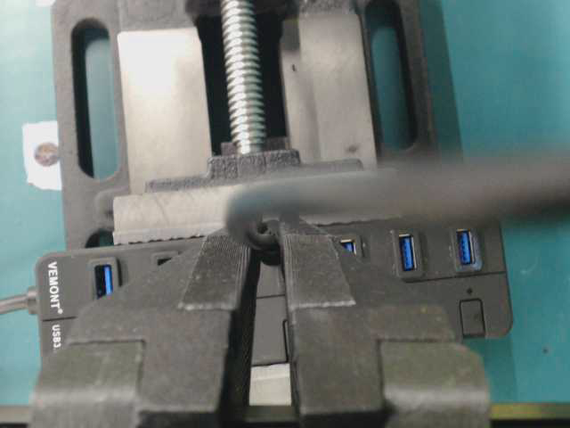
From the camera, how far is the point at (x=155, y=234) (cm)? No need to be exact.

20

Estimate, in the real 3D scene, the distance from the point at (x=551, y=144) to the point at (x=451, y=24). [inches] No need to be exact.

3

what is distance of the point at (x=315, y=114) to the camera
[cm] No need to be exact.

23

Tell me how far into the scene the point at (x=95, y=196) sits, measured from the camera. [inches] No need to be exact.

9

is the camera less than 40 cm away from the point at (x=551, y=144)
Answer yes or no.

Yes

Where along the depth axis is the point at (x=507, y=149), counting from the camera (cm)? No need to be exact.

26

